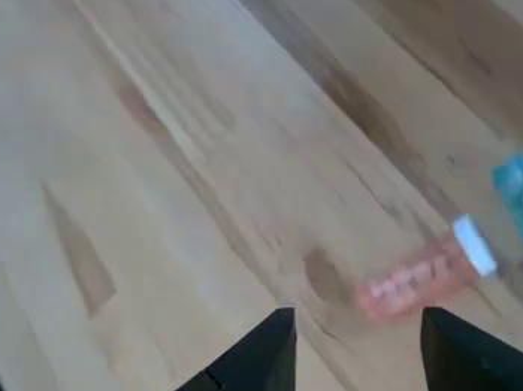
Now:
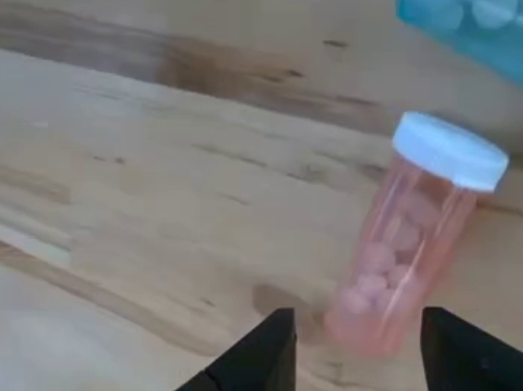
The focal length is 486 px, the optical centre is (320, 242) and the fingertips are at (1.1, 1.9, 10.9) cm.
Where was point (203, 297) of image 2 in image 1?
[277, 236]
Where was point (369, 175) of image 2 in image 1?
[422, 232]
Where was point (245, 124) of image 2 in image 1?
[374, 160]
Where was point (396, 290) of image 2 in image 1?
[399, 297]
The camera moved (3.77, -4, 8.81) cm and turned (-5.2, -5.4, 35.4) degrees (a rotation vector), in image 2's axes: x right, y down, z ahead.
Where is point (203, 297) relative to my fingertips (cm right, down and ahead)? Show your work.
Same point in image 1: (277, 236)
Lens distortion: small
With the camera's turn undone = (277, 236) rotated by (5.2, 5.4, -35.4) degrees = (311, 207)
Parallax in x = 311 - 203 = 108 px
Pixels from centre = 311 - 320 = -9 px
Depth = (focal length * move right - pixels from centre * move ahead) / parallax = (486 * 3.77 - (-9) * 8.81) / 108 = (1832.22 - (-79.29)) / 108 = 1911.51 / 108 = 17.7 cm
Right of the camera = (x - centre x) * depth / focal length = (203 - 320) * 17.7 / 486 = -4.3 cm
Down from the camera = (y - centre y) * depth / focal length = (297 - 242) * 17.7 / 486 = 2.0 cm
Offset = (right, down, depth) - fingertips = (-4.3, 2.0, 17.7) - (1.1, 1.9, 10.9) = (-5.4, 0.1, 6.8) cm
Between the fingers? no
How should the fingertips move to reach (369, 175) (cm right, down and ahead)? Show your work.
Same point in image 1: (422, 232)
Lens distortion: small
With the camera's turn undone = (422, 232) rotated by (5.2, 5.4, -35.4) degrees = (430, 116)
Parallax in x = 430 - 369 = 61 px
Pixels from centre = 430 - 320 = 110 px
Depth = (focal length * move right - pixels from centre * move ahead) / parallax = (486 * 3.77 - 110 * 8.81) / 61 = (1832.22 - 969.1) / 61 = 863.12 / 61 = 14.1 cm
Right of the camera = (x - centre x) * depth / focal length = (369 - 320) * 14.1 / 486 = 1.4 cm
Down from the camera = (y - centre y) * depth / focal length = (175 - 242) * 14.1 / 486 = -1.9 cm
Offset = (right, down, depth) - fingertips = (1.4, -1.9, 14.1) - (1.1, 1.9, 10.9) = (0.3, -3.8, 3.2) cm
Between the fingers? no
